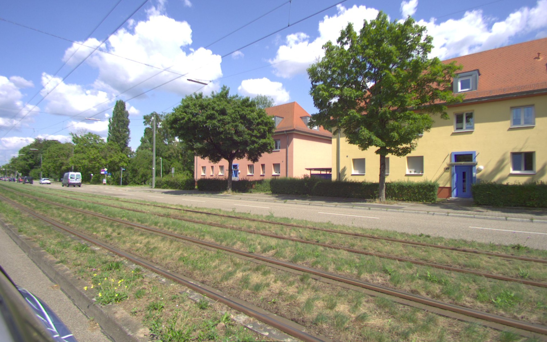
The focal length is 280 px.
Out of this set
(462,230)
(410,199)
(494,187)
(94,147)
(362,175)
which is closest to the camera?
(462,230)

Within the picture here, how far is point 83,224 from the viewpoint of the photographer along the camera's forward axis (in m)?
8.31

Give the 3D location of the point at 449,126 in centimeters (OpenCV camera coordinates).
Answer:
(1278, -299, 2021)

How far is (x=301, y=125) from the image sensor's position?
35036 mm

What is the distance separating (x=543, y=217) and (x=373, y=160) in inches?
503

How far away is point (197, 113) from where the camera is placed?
81.1 feet

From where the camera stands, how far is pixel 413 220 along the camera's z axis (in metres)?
11.2

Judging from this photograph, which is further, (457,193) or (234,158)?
(234,158)

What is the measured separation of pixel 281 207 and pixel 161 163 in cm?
5203

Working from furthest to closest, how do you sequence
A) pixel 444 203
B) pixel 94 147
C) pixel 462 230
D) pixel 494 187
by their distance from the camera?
pixel 94 147, pixel 444 203, pixel 494 187, pixel 462 230

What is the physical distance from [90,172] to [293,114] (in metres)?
57.0

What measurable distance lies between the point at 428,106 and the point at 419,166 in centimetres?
505

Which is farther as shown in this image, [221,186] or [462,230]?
[221,186]

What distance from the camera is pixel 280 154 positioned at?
3376 centimetres

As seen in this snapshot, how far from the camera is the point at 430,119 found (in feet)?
52.8

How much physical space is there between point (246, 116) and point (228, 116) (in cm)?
180

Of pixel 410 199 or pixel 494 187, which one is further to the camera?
pixel 410 199

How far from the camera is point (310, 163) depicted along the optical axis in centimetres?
3505

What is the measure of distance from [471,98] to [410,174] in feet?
20.6

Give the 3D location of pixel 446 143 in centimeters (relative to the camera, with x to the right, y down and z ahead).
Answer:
(1267, -183, 2029)

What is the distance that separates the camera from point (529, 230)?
28.7ft

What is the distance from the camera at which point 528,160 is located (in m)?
17.7

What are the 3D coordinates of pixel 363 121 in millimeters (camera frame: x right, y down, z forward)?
(5699, -2854, 17085)
